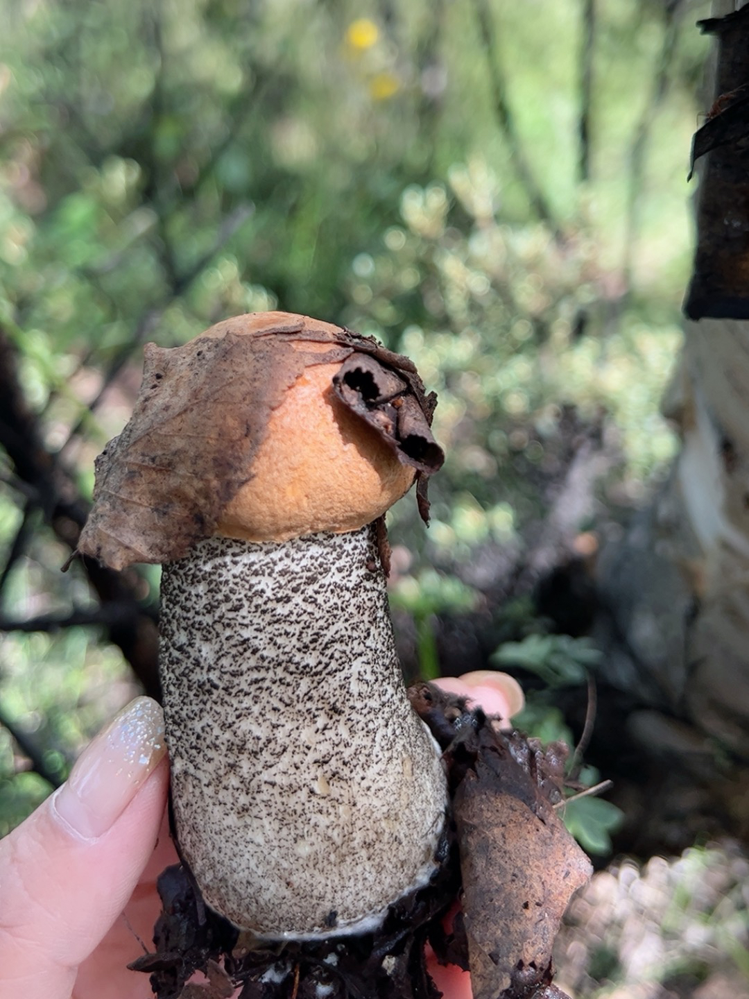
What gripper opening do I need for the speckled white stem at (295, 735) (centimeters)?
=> 3.2 centimetres
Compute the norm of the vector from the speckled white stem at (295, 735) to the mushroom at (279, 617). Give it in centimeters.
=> 1.6 centimetres
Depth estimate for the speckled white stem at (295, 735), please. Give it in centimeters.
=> 11.4 centimetres
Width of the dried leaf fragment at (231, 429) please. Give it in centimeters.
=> 2.7 centimetres
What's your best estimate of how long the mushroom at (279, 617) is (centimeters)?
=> 7.9 centimetres
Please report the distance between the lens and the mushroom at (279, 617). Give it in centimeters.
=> 11.0 centimetres
